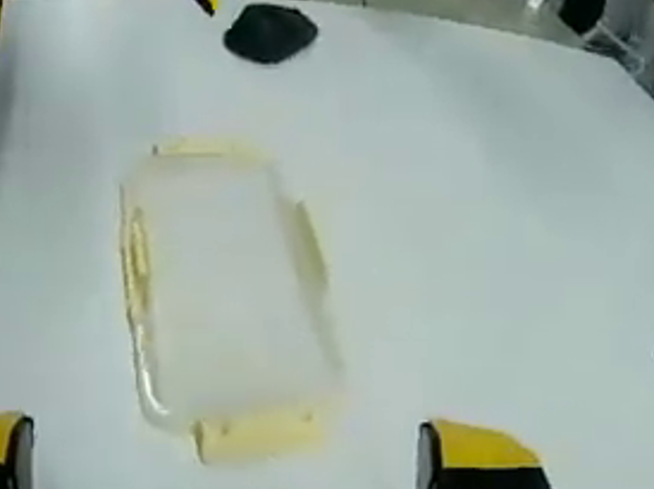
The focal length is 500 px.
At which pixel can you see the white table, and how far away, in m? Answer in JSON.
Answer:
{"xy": [523, 239], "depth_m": 0.405}

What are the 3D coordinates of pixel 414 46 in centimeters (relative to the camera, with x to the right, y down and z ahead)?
(11.0, -22.6, 55.2)

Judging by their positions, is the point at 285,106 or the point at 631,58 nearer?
the point at 285,106

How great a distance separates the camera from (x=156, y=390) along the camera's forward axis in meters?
0.231

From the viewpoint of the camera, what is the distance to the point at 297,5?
52.0 centimetres

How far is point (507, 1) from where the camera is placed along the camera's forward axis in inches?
123.24

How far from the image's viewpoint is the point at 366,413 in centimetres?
26.6

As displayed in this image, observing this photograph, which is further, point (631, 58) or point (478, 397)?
point (631, 58)

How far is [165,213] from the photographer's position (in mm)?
296

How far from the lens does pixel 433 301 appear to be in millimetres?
330

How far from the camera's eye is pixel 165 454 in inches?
8.48

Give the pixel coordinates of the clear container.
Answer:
(227, 316)

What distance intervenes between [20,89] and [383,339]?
0.310 meters

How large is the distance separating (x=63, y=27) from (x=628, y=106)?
86.0cm

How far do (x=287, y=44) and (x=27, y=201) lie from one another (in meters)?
0.277

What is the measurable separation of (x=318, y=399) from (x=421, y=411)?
63 millimetres

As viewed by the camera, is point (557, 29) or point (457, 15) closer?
point (457, 15)

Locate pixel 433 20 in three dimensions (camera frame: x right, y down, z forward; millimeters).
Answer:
(156, -295, 627)

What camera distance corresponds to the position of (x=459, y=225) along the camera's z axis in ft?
1.263
